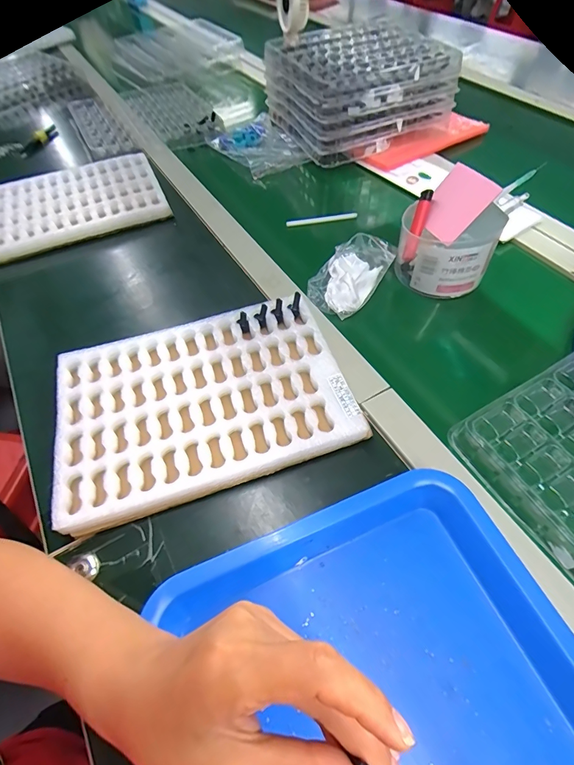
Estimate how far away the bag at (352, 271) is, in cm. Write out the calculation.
Endpoints: (381, 240), (321, 311)
Real span ≈ 11.8 cm
Span in the image = √((381 − 321)² + (311 − 240)²) = 93 px
Focal length ≈ 400 px
Distance = focal length × real span / span in the image = 400 × 11.8 / 93 = 50.8 cm
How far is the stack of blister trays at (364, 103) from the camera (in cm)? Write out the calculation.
Endpoints: (265, 90), (457, 90)
Real span ≈ 34.4 cm
Span in the image = 457 − 265 = 192 px
Distance = focal length × real span / span in the image = 400 × 34.4 / 192 = 71.7 cm
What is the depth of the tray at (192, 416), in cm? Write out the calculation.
Endpoints: (52, 523), (368, 424)
Real span ≈ 32.6 cm
Span in the image = √((368 − 52)² + (523 − 424)²) = 331 px
Distance = focal length × real span / span in the image = 400 × 32.6 / 331 = 39.4 cm
